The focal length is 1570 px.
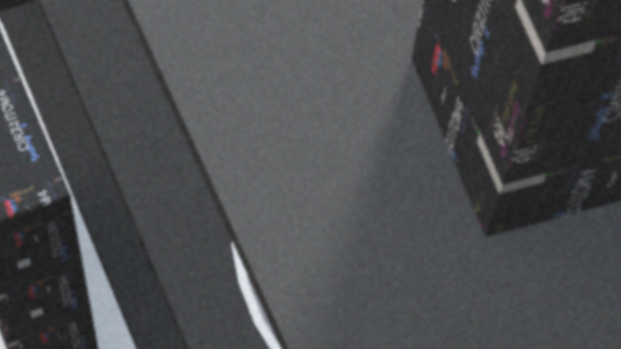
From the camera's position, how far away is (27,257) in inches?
25.25

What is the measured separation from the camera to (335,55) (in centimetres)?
43.9

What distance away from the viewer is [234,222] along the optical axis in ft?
1.353

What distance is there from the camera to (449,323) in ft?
1.317

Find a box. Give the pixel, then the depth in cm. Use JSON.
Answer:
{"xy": [5, 196], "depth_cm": 61.2}

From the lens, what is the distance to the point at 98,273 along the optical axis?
2.591 ft

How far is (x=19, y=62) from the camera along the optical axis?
842mm

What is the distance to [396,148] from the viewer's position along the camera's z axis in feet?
1.397

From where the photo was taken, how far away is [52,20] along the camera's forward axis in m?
0.646
